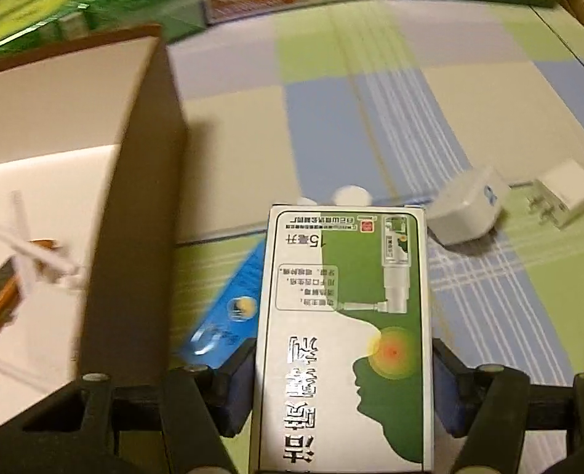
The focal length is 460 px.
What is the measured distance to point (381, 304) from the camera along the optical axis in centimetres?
13.5

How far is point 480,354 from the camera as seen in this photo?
27.2 centimetres

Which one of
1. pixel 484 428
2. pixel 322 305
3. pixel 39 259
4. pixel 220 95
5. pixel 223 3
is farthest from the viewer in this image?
pixel 223 3

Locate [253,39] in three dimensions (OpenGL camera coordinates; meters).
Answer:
(-0.049, 0.230, -0.502)

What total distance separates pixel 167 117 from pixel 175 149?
0.102 ft

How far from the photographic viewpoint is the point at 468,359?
271 millimetres

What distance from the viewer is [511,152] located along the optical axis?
1.227ft

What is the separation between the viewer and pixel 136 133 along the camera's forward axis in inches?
10.28

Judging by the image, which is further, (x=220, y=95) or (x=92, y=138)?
(x=220, y=95)

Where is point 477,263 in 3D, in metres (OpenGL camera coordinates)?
(0.134, -0.019, -0.312)

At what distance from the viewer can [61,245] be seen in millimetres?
346

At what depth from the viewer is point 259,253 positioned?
31.9 cm

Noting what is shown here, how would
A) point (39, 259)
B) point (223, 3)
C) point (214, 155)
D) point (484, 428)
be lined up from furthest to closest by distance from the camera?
point (223, 3) → point (214, 155) → point (39, 259) → point (484, 428)

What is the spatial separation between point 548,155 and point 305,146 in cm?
22.3

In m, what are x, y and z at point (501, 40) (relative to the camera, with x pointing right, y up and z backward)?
(0.250, 0.242, -0.482)

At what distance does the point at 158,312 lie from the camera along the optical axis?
27.9 centimetres

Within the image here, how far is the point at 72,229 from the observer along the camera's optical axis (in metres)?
0.356

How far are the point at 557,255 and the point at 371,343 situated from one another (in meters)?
0.254

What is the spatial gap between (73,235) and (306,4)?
0.401 m

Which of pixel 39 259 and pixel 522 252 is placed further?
pixel 522 252

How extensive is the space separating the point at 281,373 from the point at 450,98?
1.236 ft

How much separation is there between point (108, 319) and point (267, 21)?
0.449 m
